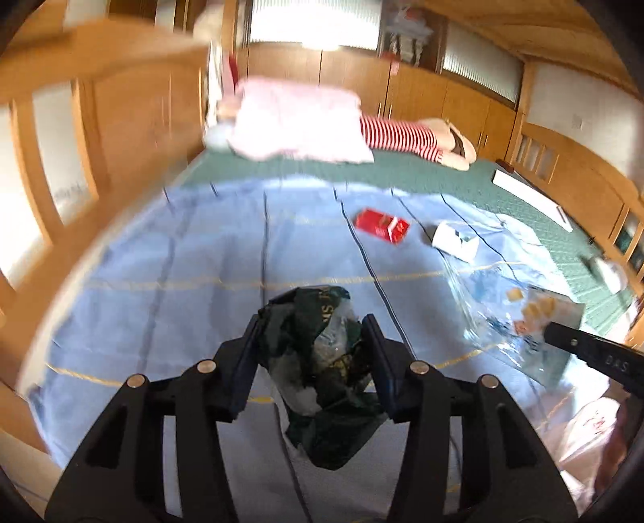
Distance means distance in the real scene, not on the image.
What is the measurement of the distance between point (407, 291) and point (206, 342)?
28.1cm

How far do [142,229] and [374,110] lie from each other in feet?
4.243

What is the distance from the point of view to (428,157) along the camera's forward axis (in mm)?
961

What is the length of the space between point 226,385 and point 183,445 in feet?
0.090

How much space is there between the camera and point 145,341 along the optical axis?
0.779 ft

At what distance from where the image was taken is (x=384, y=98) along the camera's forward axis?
1.136 metres

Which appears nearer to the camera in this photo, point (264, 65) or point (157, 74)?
point (157, 74)

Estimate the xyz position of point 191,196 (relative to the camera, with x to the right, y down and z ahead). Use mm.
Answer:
(-275, -141, 508)

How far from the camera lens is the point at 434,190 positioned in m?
0.684

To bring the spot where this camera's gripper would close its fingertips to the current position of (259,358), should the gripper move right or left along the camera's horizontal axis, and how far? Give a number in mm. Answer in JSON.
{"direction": "left", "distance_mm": 22}

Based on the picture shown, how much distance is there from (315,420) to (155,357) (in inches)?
9.22

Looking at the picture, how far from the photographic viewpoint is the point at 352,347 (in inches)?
3.72

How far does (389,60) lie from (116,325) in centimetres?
157.1

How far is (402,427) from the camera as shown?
19.3cm

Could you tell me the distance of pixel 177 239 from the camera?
39.2 centimetres

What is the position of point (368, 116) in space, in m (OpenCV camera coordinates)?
(0.254, -0.640, 0.960)

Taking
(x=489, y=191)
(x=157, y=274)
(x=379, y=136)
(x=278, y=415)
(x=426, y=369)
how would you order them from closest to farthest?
(x=426, y=369) → (x=278, y=415) → (x=157, y=274) → (x=489, y=191) → (x=379, y=136)

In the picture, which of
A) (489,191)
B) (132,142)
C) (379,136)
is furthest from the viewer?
(379,136)

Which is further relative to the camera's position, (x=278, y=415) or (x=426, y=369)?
(x=278, y=415)

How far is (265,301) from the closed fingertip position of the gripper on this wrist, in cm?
19.0

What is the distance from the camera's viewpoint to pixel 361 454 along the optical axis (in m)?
0.173

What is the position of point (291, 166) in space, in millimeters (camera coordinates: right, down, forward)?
(-62, -278, 710)

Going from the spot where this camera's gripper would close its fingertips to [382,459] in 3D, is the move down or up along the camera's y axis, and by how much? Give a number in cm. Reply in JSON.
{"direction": "down", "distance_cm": 15.4}

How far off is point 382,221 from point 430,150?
772 millimetres

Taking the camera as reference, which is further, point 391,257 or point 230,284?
point 391,257

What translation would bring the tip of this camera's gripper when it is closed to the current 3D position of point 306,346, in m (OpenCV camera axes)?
(-0.002, 0.000, -0.038)

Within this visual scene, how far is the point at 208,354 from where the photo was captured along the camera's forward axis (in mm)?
242
